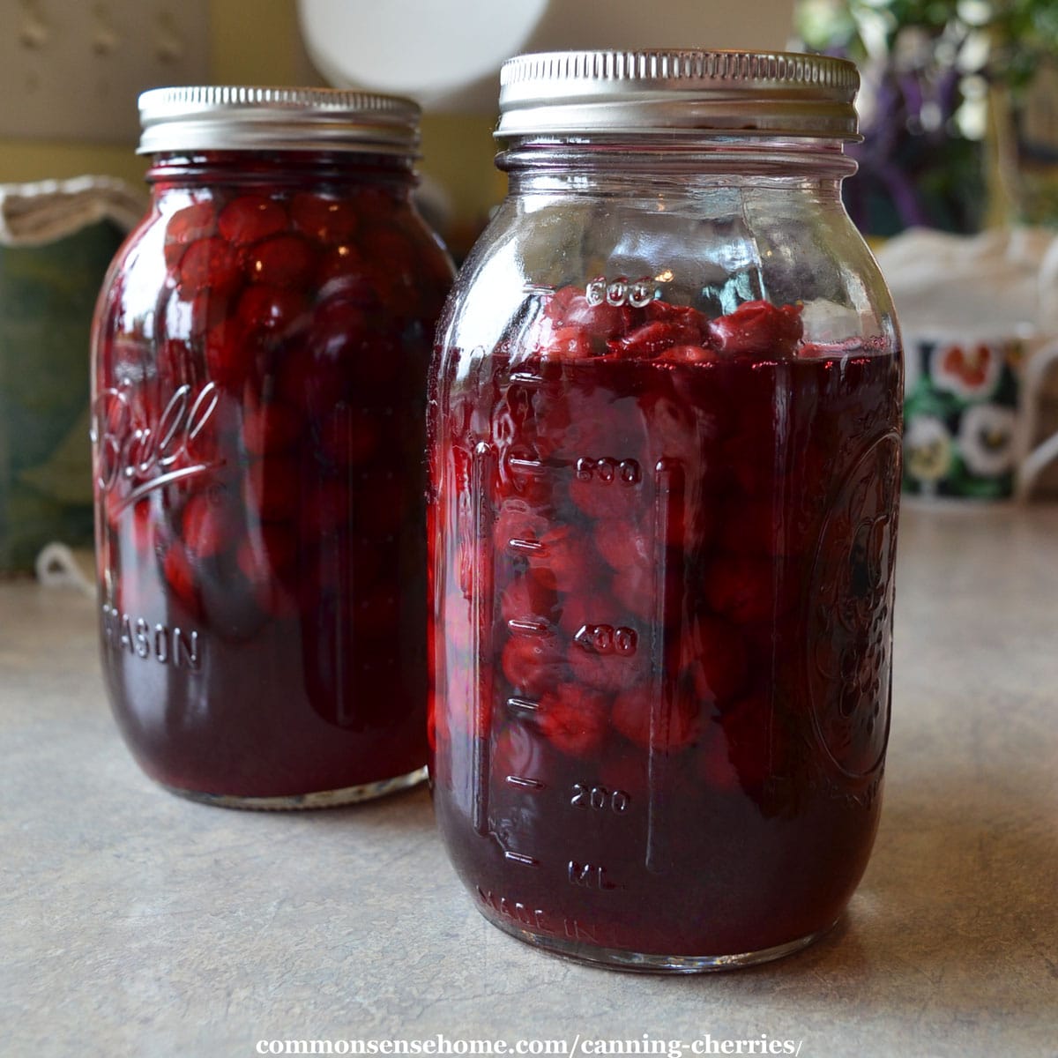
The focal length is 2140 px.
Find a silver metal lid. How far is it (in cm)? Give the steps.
Position in the image: (679, 94)
Opposite edges: (502, 94), (853, 94)
Size in pixels = 853 − 502 = 351 px
True size ≈ 6.8 cm
Depth = focal length × true size / size in pixels = 2140 × 6.8 / 351 = 41.5 cm
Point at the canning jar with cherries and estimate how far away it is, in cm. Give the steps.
Position in the image: (663, 514)
Opposite edges: (651, 964), (676, 51)
Size in pixels = √((676 − 651)² + (964 − 51)²) = 913 px
True size ≈ 18.4 cm
Depth = focal length × true size / size in pixels = 2140 × 18.4 / 913 = 43.1 cm
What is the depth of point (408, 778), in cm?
53.8
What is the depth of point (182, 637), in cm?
50.9
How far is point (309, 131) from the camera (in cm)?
48.5
